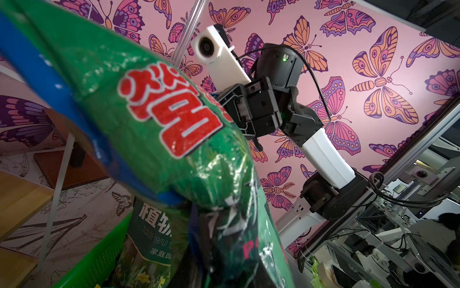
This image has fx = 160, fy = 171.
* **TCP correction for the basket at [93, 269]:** 25.2 cm to the left, 26.4 cm down
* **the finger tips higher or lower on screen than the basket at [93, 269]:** higher
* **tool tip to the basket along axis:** 11.4 cm
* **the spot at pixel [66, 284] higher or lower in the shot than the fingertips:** lower
